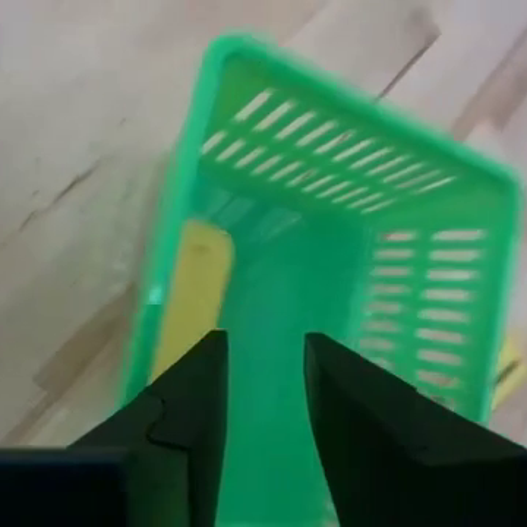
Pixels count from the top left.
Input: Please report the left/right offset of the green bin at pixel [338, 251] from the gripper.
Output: Right 3.5 cm.
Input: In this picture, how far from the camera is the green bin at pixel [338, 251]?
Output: 18.7 cm.
